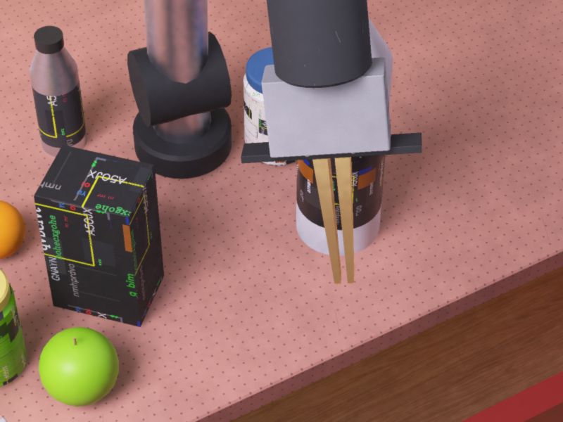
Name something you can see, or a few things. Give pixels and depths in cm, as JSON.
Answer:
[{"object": "box", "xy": [100, 234], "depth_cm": 134.9}]

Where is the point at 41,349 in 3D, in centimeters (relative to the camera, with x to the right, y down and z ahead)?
(-23.5, 13.5, 142.1)

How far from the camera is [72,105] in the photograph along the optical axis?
5.086 feet

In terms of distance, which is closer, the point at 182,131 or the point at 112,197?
the point at 112,197

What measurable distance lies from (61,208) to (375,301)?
335 mm

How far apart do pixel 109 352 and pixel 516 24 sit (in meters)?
0.70

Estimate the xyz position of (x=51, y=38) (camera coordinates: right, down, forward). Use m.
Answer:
(-0.237, -0.178, 1.497)

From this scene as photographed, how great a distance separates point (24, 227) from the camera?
148.5 centimetres

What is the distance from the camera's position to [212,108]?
1.53 metres

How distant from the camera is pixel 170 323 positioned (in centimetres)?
144.3

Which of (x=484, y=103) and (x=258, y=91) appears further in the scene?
(x=484, y=103)

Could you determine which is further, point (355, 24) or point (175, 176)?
point (175, 176)

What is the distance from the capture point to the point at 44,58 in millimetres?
1506

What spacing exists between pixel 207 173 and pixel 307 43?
22.89 inches

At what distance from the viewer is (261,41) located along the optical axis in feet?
5.68

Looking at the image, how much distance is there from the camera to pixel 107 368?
134.2cm

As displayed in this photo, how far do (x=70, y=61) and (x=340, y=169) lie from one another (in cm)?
53.3

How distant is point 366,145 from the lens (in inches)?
41.79
